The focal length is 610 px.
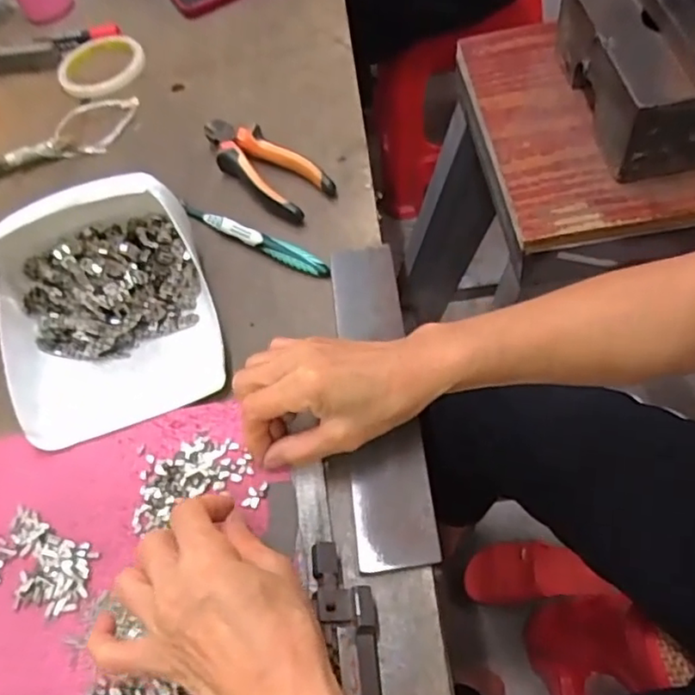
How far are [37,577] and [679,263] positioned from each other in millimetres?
457

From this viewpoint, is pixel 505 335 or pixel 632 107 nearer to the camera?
pixel 505 335

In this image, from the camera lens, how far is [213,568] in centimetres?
29.4

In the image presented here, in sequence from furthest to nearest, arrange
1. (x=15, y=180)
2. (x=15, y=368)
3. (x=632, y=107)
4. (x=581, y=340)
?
(x=15, y=180), (x=632, y=107), (x=15, y=368), (x=581, y=340)

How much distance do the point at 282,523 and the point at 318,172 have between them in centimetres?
30.2

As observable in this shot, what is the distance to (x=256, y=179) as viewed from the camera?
0.532 m

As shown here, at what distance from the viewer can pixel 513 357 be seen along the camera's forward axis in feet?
1.233

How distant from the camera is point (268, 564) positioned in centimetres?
31.9

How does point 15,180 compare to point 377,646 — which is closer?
point 377,646

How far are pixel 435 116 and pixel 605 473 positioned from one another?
138.0cm

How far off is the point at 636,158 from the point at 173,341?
16.14 inches

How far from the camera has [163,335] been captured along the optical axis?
471mm

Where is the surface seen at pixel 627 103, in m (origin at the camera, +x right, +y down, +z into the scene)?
(0.231, -0.201, 0.504)

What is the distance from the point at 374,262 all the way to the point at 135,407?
0.210m

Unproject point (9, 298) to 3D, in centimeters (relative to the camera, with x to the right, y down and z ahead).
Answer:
(-25.8, -3.7, 46.8)

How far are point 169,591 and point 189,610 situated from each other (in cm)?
1.4

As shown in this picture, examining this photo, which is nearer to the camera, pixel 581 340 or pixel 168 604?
pixel 168 604

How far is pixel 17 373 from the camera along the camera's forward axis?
0.440 m

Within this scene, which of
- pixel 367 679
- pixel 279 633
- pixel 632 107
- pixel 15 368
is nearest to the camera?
pixel 279 633

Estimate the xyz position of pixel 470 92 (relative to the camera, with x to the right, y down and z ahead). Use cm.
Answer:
(13.2, -27.3, 65.6)

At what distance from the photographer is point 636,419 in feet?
1.865

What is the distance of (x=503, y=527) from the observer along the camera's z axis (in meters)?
0.999

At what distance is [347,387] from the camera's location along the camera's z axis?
0.360m
